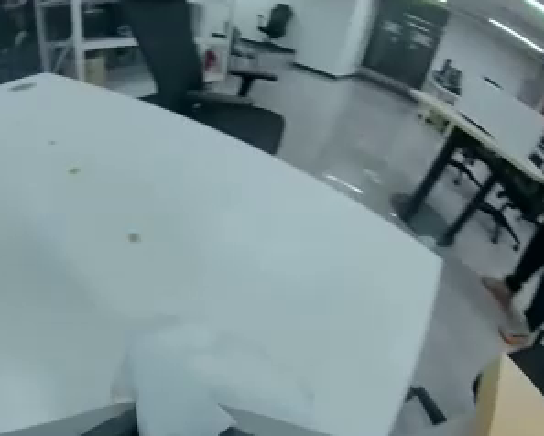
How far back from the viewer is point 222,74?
3462 mm

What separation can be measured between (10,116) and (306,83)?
517.5 centimetres

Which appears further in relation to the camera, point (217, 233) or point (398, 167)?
point (398, 167)

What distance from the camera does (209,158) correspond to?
0.270 meters

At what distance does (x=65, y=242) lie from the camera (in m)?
0.143

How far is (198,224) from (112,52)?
3.256m

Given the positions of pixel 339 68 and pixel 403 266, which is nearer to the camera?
pixel 403 266

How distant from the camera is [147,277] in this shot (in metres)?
0.144

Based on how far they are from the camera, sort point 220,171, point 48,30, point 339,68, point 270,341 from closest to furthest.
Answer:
point 270,341, point 220,171, point 48,30, point 339,68

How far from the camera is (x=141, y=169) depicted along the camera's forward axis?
229 millimetres

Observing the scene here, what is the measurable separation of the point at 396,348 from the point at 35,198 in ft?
0.907

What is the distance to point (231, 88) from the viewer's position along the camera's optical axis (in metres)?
3.661

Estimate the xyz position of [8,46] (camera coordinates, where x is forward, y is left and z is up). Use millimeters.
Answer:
(1926, 2569, 2078)

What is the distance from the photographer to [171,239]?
172mm

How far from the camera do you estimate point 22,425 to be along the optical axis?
0.062 metres

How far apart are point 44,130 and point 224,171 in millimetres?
225

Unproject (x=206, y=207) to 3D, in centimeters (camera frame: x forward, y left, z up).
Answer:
(20.8, 4.9, 0.8)
